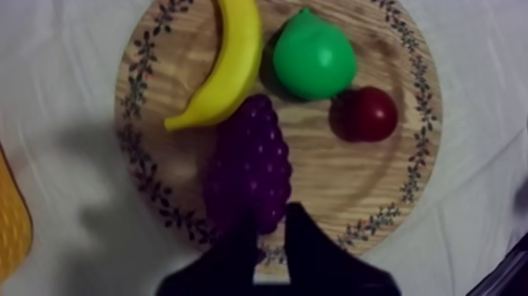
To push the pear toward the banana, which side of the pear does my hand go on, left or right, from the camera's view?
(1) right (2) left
(1) right
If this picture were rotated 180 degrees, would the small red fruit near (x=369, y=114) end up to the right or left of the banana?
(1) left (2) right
(1) left
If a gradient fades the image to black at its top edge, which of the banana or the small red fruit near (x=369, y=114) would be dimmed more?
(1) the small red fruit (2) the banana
(2) the banana
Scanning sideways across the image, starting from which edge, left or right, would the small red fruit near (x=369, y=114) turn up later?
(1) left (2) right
(1) left
